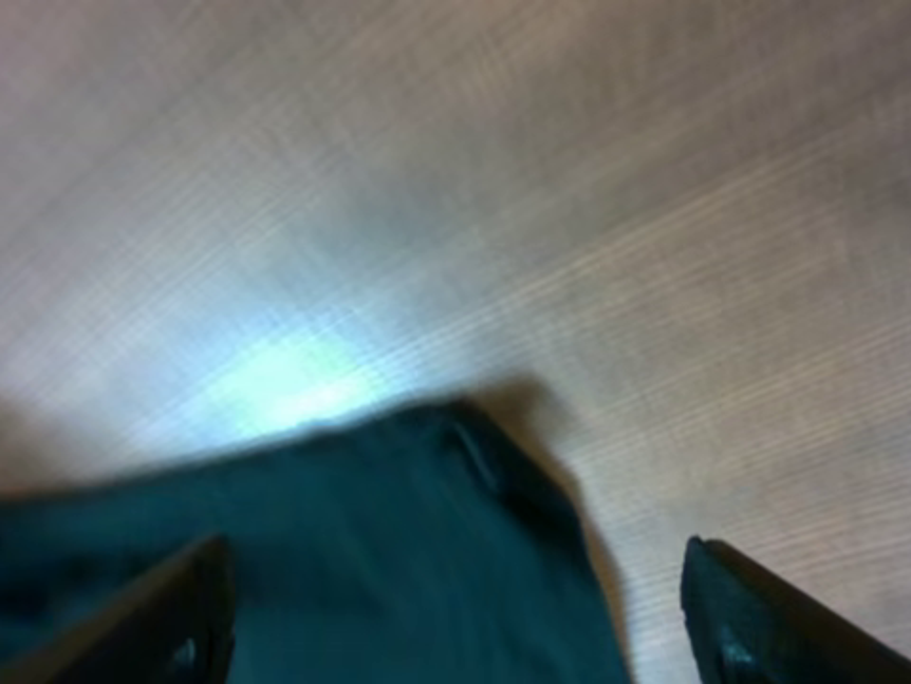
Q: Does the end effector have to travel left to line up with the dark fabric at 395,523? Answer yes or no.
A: Yes
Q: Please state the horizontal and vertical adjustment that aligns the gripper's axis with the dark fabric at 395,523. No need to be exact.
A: Left: 0.03 m and down: 0.10 m
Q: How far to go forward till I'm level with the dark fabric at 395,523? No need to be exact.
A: 0.13 m
